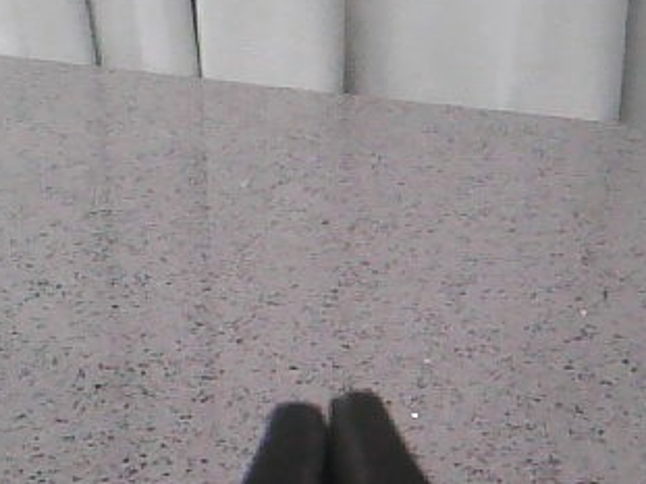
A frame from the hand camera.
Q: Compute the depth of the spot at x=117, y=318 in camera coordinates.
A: About 16.7 in from the camera.
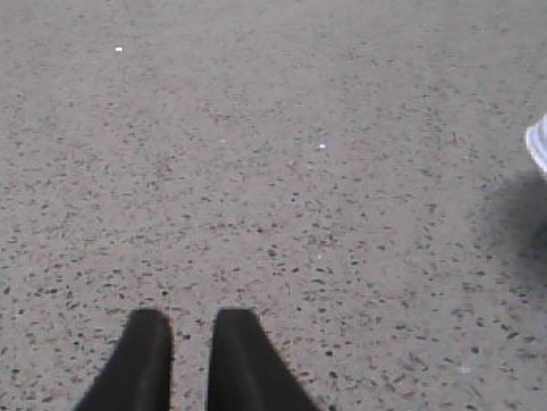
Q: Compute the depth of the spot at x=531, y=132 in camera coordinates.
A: About 10.1 in from the camera.
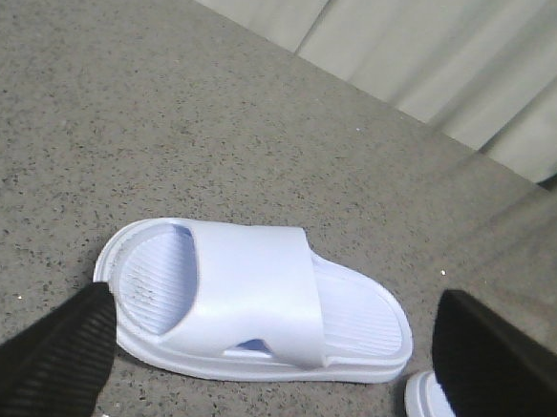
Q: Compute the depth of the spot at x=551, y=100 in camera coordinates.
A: About 29.7 in from the camera.
